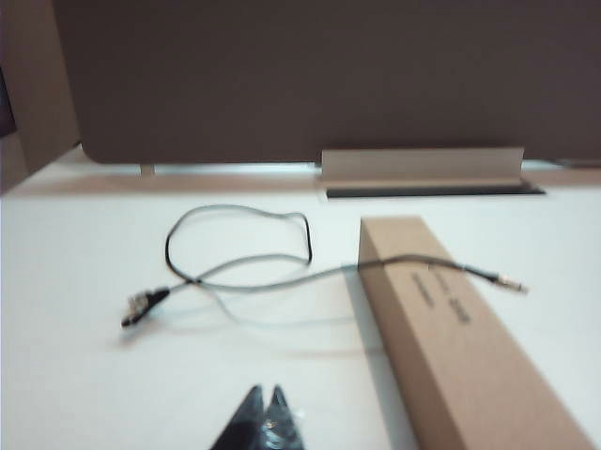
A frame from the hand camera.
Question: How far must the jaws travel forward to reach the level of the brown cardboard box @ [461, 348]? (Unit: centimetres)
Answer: About 13.7 cm.

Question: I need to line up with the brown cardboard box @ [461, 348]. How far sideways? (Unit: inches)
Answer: Maybe 4.2 in right.

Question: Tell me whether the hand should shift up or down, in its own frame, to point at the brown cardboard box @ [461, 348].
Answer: Move the gripper down.

